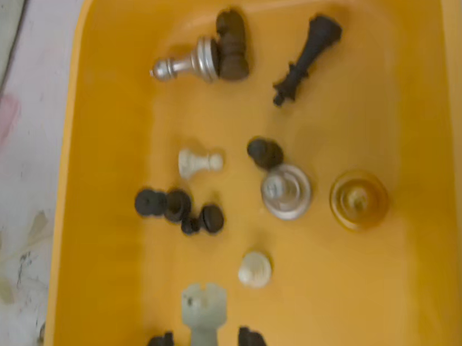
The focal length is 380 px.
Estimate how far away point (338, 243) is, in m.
0.182
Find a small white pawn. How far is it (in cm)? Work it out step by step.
Location: (192, 162)
Opposite edges: (178, 163), (221, 169)
Apparent size = sqrt((221 - 178)^2 + (169 - 163)^2) = 43 px
Physical size ≈ 2.4 cm
Distance = focal length * physical size / apparent size = 380 * 2.4 / 43 = 21.2 cm
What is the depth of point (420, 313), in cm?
15.8
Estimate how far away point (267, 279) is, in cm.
19.0
